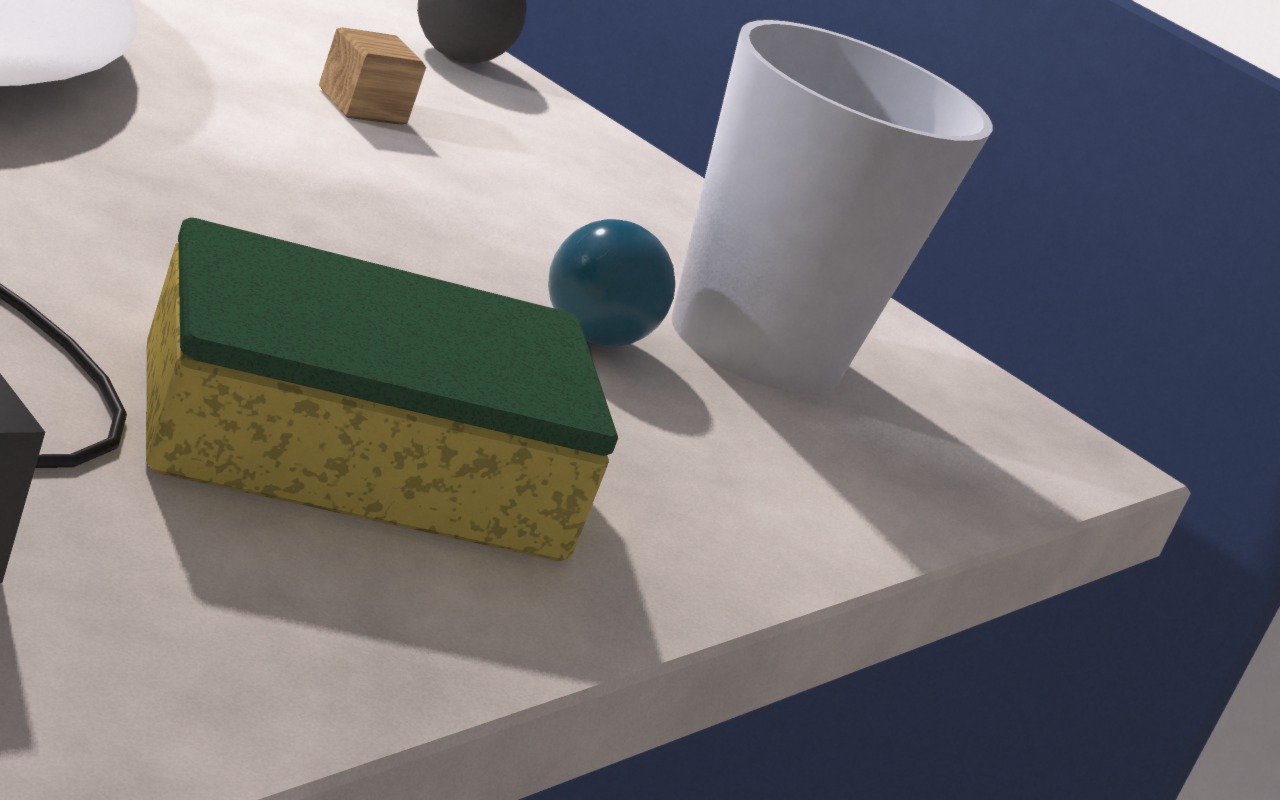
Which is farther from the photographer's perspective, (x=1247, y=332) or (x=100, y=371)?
(x=1247, y=332)

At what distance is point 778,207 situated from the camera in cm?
76.8

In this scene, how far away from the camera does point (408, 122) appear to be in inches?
35.36

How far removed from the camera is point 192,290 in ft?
2.030

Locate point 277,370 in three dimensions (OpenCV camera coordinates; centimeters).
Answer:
(-8.8, -0.7, 60.3)

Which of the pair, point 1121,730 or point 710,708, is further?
point 1121,730

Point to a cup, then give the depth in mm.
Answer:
[816,201], 762 mm

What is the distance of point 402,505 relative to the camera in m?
0.627

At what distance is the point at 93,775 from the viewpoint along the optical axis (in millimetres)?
498

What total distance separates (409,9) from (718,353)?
29.0 centimetres

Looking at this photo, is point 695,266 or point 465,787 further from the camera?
point 695,266

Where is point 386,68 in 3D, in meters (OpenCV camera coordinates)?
(-0.090, -0.117, 0.875)

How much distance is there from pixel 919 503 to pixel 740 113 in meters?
0.133

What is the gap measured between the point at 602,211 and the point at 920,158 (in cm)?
16.4

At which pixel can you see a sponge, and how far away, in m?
(373, 393), 0.611 m

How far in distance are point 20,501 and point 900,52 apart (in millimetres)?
570

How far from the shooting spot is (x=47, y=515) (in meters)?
0.578

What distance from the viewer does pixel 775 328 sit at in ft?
2.579

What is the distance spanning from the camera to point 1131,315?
97.6 centimetres
